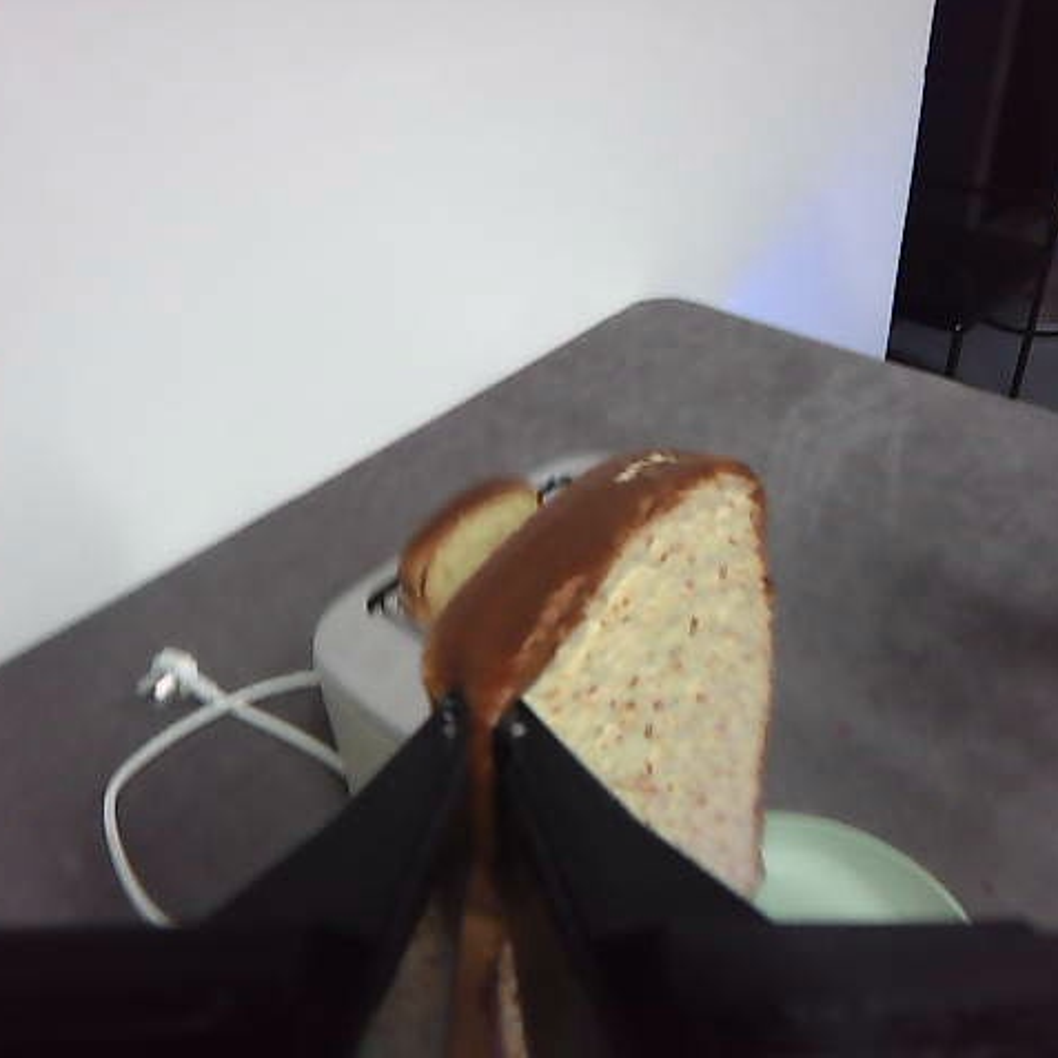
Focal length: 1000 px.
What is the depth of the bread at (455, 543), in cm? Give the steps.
Real size: about 9.3 cm
Opposite edges: (403, 599), (516, 480)
Size in pixels = sqrt((516 - 403)^2 + (599 - 480)^2) = 164 px
Depth = focal length * real size / size in pixels = 1000 * 9.3 / 164 = 56.7 cm
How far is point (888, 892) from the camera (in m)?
0.570
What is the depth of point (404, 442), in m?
1.032
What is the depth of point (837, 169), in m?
1.447
